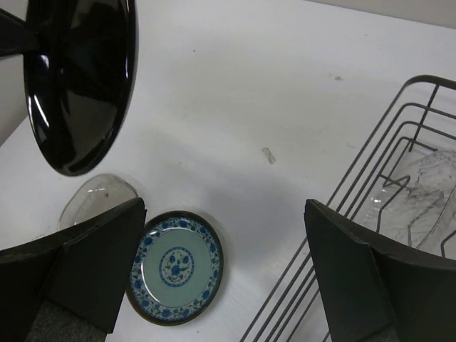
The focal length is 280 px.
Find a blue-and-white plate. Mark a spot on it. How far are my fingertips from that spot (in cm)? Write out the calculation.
Where the fingertips would meet: at (223, 205), depth ≈ 14.9 cm
Blue-and-white plate: at (178, 266), depth ≈ 39.2 cm
Ahead = object depth − fingertip depth = 39.2 − 14.9 = 24.3 cm
Right of the fingertips ≈ -7.2 cm
Down from the fingertips ≈ 11.8 cm
Total distance = √(ahead² + right² + down²) = √(24.3² + (-7.2)² + 11.8²) = 28.0 cm
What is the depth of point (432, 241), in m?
0.320
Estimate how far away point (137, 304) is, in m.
0.379
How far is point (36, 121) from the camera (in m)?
0.214
